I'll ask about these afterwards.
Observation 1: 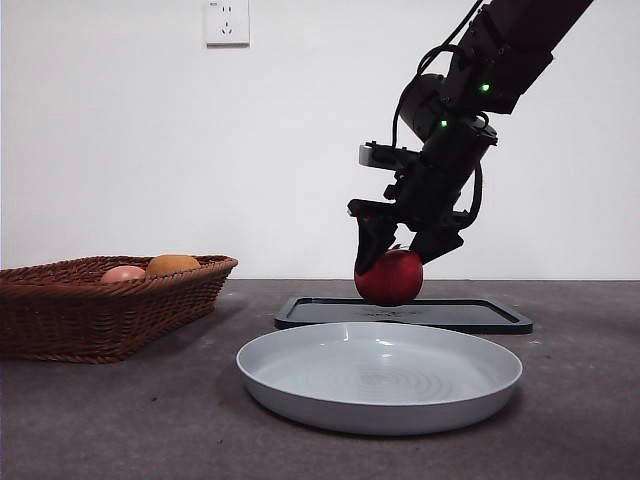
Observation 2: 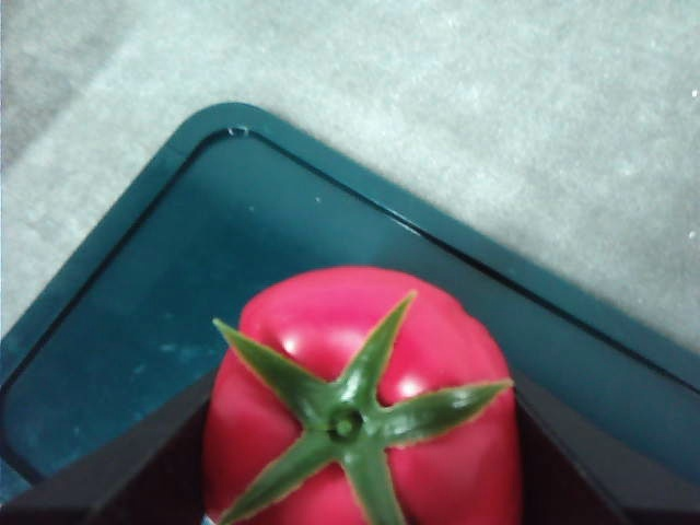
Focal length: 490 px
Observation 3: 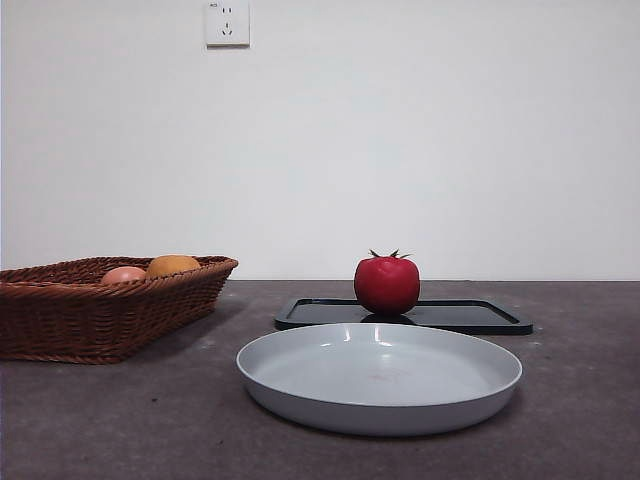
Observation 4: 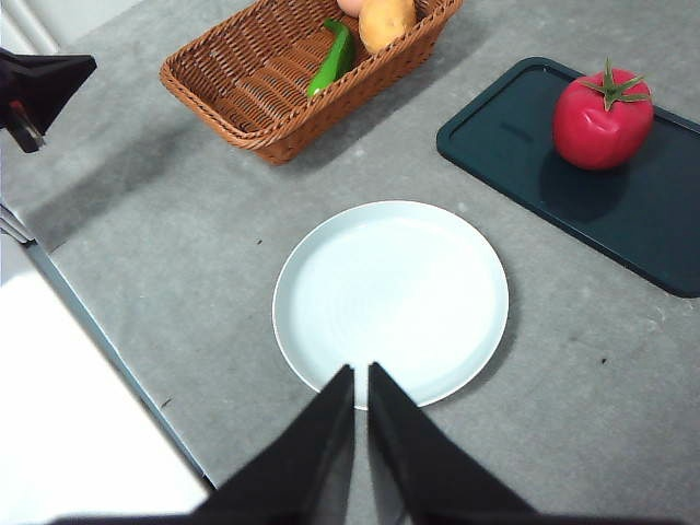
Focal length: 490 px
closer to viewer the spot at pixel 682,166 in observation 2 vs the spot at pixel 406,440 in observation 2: the spot at pixel 406,440 in observation 2
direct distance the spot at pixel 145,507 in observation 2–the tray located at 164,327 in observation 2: 10 cm
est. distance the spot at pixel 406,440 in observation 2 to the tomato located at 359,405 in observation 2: 1 cm
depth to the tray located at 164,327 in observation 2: 18 cm
